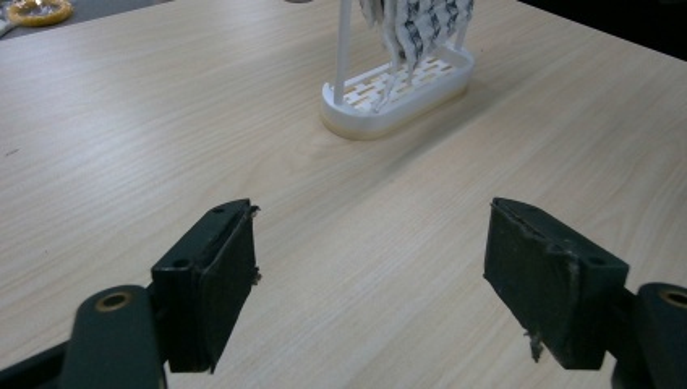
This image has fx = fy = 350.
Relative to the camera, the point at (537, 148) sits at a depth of 29.6 cm.
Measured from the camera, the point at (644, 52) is 42.5 cm away.
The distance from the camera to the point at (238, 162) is 26.6 cm.
